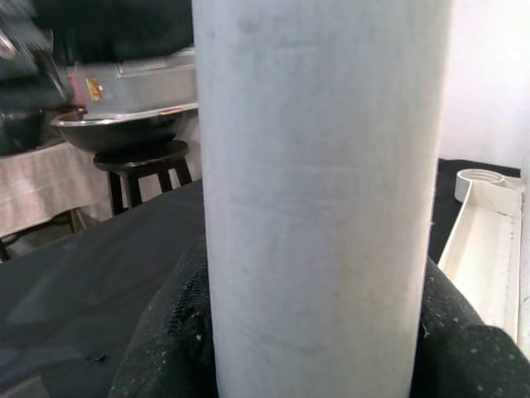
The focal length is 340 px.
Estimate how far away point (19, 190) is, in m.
0.788
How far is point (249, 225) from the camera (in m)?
0.054
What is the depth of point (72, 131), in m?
0.786
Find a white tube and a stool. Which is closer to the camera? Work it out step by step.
White tube: pixel (319, 91), depth ≈ 4.7 cm
Stool: pixel (129, 166), depth ≈ 81.5 cm
Comparison: 4.7 < 81.5
Answer: white tube
